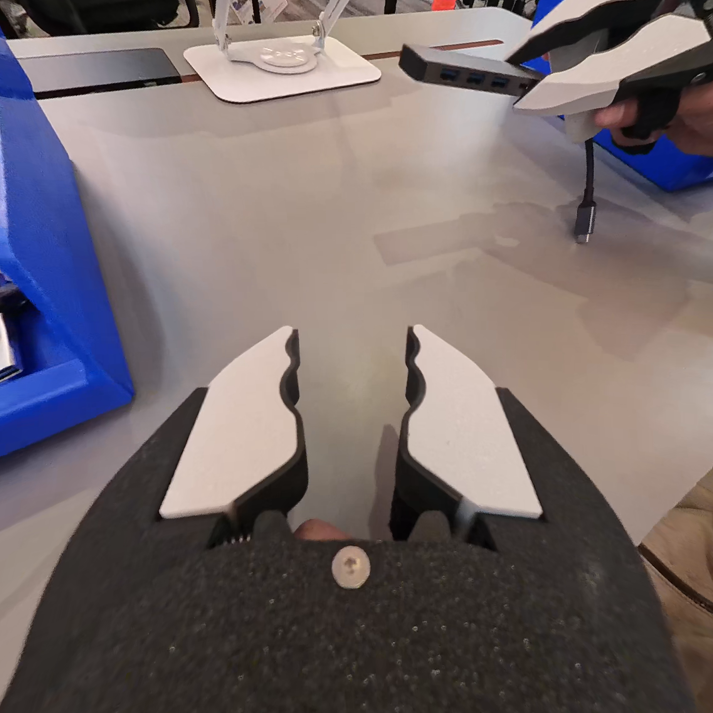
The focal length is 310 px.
Q1. Determine whether the spot at pixel (627, 250) is positioned farther from the camera than the spot at pixel (390, 435). True or false?
A1. True

Q2. Which one's further back, the spot at pixel (513, 552) or the spot at pixel (253, 60)?
A2. The spot at pixel (253, 60)

Q3. What distance is the spot at pixel (383, 370) from the camera at, in inches?
A3. About 7.7 inches

Q4. how far the spot at pixel (390, 435) from the spot at pixel (627, 250)
Use inches.
A4. About 10.9 inches

Q5. how far is the spot at pixel (680, 394) from the spot at pixel (383, 370) in real life
Use inches.
A5. About 7.7 inches

Q6. What's the distance to the spot at pixel (680, 394) from the camera position, in inches?
A6. About 8.0 inches

Q7. If I'm looking through this camera, how far away is the spot at pixel (485, 179), in inches?
A7. About 12.3 inches

Q8. Give me the direct distance from the spot at pixel (513, 552) to the spot at pixel (253, 60). Use inches.
A8. About 22.0 inches

